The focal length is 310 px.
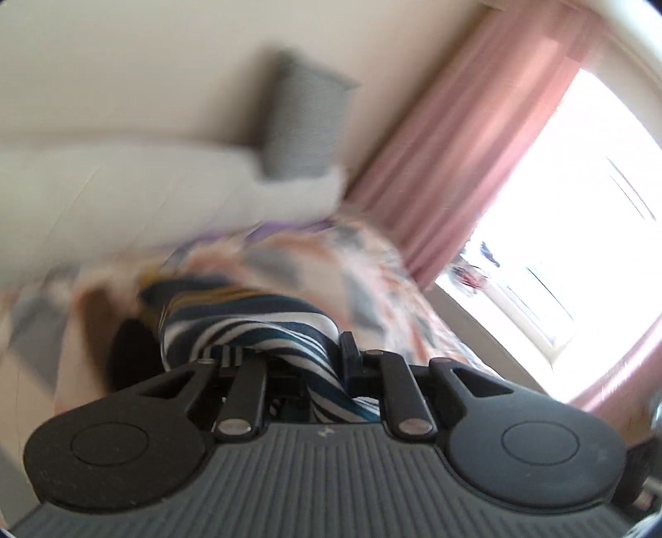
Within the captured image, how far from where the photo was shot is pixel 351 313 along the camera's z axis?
0.704m

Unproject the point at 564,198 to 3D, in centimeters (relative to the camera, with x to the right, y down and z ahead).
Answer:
(195.6, -53.5, 190.4)

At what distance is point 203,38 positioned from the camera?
529mm

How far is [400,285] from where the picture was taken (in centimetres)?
111.7

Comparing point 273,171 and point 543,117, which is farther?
point 543,117

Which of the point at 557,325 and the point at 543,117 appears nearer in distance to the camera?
the point at 543,117

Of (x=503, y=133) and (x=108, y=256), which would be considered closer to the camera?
(x=108, y=256)

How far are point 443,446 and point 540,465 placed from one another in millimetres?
22

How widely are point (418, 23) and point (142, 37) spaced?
1189mm

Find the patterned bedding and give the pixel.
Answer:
(364, 265)

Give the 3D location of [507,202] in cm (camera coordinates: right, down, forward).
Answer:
(142.5, -47.9, 206.4)

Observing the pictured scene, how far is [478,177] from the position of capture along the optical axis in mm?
1513

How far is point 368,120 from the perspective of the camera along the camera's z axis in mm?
1434

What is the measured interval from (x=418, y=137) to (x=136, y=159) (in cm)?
155.3

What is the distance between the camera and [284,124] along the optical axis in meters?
0.837

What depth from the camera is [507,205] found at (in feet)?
6.797

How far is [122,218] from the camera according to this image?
0.512m

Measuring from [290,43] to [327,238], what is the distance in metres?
0.622
